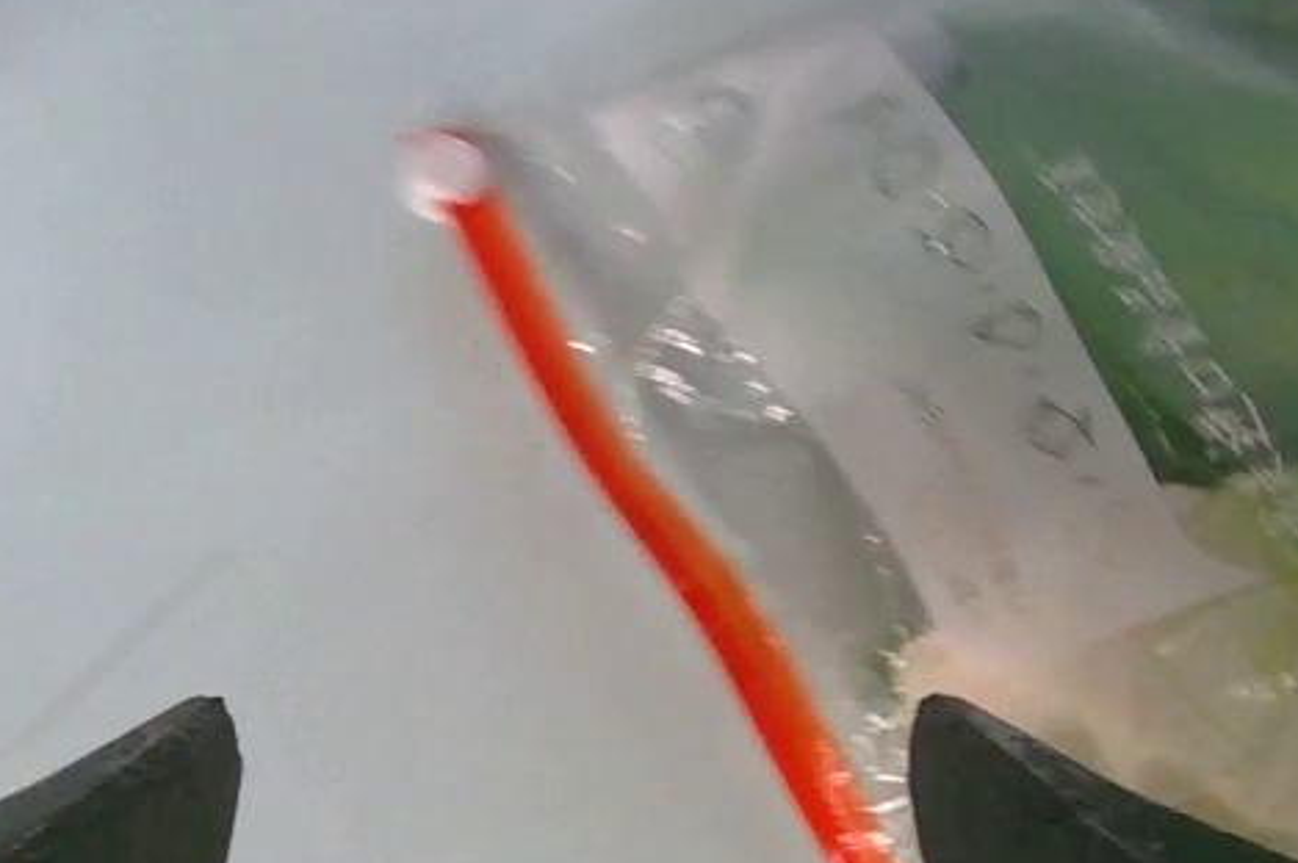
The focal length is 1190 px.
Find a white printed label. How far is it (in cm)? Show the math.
Pixel: (806, 170)
Edges: (807, 421), (1043, 271)
Apparent size = √((1043 − 807)² + (421 − 271)²) = 280 px
Real size ≈ 4.6 cm
Distance from the camera = focal length × real size / apparent size = 1190 × 4.6 / 280 = 19.6 cm
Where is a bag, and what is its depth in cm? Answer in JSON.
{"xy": [1116, 308], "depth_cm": 18.7}
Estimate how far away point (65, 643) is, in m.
0.243
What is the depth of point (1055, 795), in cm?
10.7
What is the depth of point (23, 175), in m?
0.242
